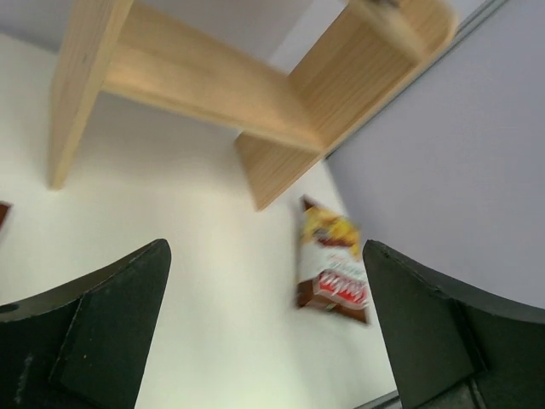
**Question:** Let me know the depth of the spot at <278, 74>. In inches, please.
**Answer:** Estimated at 25.5 in.

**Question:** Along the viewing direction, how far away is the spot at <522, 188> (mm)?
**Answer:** Estimated at 708 mm.

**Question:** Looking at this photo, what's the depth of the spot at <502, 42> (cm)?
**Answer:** Close to 76.8 cm.

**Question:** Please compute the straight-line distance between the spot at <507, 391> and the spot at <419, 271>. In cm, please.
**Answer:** Best guess: 4.4 cm.

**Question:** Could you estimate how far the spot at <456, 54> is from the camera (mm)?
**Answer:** 847 mm, roughly.

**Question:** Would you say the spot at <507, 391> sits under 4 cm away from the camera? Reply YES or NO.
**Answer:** NO

